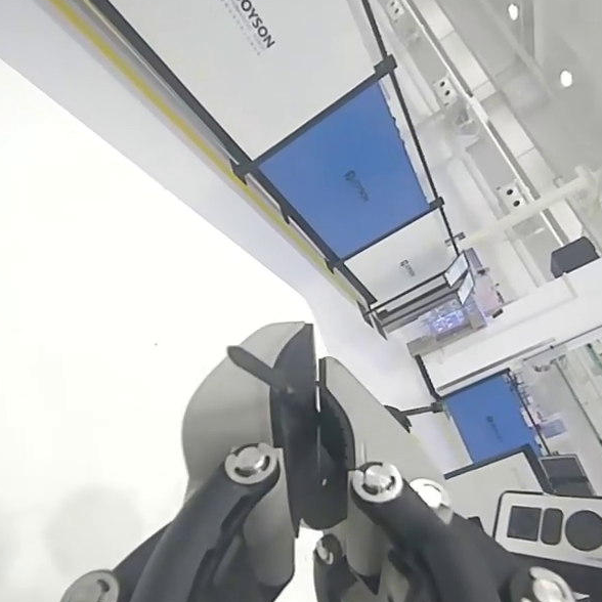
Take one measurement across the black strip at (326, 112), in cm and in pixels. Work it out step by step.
True size ≈ 90.3 cm
Edges: (255, 168), (394, 60)
Size in pixels = √((394 − 255)² + (168 − 60)²) = 176 px
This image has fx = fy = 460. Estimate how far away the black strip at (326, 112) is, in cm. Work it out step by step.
Depth = focal length × true size ÷ size in pixels = 460 × 90.3 ÷ 176 = 236.0 cm
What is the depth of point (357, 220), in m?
3.121
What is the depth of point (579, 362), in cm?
554.2
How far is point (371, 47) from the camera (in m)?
2.222
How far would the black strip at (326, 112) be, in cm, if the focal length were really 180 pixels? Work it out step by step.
Depth = focal length × true size ÷ size in pixels = 180 × 90.3 ÷ 176 = 92.4 cm
